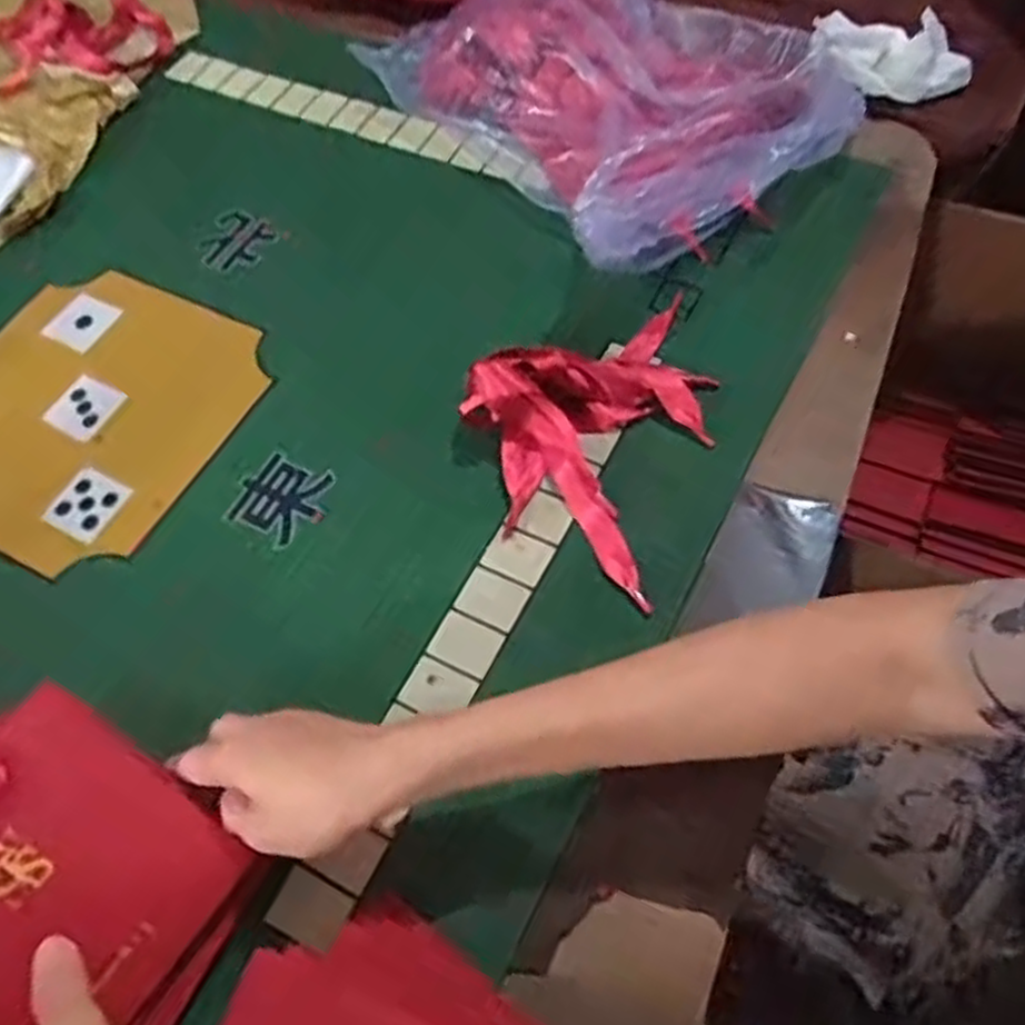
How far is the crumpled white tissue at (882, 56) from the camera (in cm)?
67.5
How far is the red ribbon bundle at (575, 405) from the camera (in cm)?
52.6
